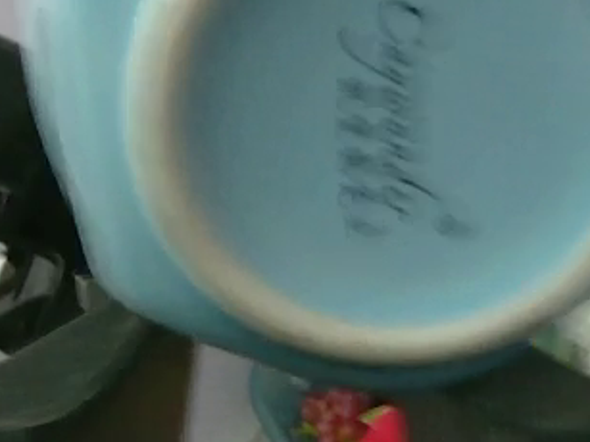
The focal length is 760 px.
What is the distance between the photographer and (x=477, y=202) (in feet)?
0.26

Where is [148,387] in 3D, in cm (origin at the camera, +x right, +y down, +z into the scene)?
(-1.9, 2.2, 10.3)

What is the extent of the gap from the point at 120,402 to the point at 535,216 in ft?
0.17

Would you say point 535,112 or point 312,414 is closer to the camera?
point 535,112

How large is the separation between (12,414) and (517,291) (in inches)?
1.96

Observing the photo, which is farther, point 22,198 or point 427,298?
point 22,198

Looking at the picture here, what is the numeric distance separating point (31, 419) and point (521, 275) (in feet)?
0.16

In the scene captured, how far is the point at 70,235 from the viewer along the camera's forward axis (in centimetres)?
31.0

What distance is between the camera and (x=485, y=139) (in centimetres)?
7.6

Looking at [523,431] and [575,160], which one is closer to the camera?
[523,431]

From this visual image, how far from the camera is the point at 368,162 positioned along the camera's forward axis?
0.254 ft

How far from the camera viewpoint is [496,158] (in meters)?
0.08

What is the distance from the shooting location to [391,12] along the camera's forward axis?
0.07 m

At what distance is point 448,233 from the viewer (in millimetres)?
78

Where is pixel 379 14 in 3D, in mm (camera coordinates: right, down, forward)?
(8, -20, 73)

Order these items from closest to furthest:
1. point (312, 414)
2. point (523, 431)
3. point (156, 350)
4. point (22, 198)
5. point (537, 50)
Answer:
point (523, 431) < point (537, 50) < point (156, 350) < point (22, 198) < point (312, 414)

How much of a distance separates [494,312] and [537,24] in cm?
2.9

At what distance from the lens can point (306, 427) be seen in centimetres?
72.8

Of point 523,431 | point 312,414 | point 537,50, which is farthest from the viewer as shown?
point 312,414

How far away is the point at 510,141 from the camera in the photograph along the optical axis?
7.6cm

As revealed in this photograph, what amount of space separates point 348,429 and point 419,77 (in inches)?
24.76

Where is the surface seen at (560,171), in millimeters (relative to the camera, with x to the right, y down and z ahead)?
(27, -5, 76)

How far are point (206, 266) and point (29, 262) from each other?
0.915 ft
